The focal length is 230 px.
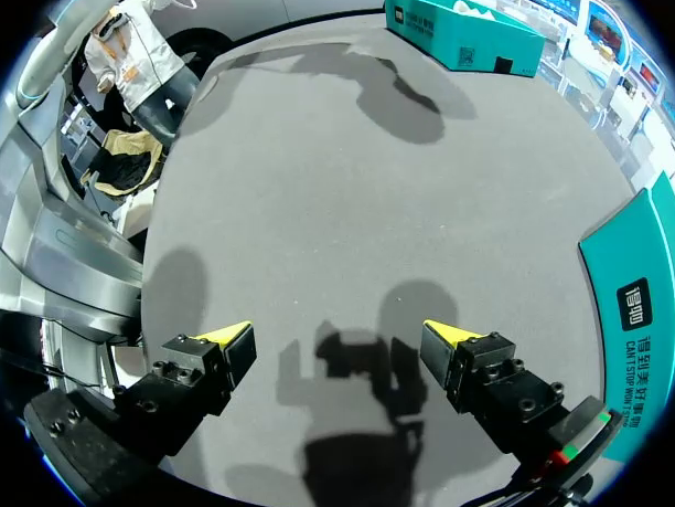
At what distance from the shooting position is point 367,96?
0.32 meters

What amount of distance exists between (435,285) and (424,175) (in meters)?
0.13

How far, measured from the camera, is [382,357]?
195 mm

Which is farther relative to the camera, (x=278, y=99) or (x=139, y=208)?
(x=139, y=208)

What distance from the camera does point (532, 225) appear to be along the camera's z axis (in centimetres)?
20.6

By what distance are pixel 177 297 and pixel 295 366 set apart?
18.1 cm

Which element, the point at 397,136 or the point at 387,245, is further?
the point at 397,136

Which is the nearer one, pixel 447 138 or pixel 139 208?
pixel 447 138

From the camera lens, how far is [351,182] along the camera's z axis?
26.3 centimetres

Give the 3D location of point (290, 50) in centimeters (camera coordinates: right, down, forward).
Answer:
(-13.4, -56.6, 46.3)

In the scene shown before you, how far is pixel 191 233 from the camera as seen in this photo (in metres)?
0.28

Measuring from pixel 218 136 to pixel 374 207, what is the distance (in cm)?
32.0

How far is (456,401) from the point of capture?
0.221ft

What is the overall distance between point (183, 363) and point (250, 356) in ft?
0.14

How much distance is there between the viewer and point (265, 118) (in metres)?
0.34

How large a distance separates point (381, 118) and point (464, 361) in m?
0.33

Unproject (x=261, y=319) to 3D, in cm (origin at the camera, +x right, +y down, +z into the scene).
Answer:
(-7.7, 6.8, 22.4)

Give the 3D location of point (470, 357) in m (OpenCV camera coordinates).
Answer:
(0.045, 0.036, 0.065)

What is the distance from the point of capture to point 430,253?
8.64 inches

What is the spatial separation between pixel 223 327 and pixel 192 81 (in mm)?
1158

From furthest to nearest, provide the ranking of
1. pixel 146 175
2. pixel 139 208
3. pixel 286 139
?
1. pixel 146 175
2. pixel 139 208
3. pixel 286 139

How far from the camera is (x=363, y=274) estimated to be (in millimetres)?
224

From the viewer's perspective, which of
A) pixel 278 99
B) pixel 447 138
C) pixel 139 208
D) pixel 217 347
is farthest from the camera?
pixel 139 208
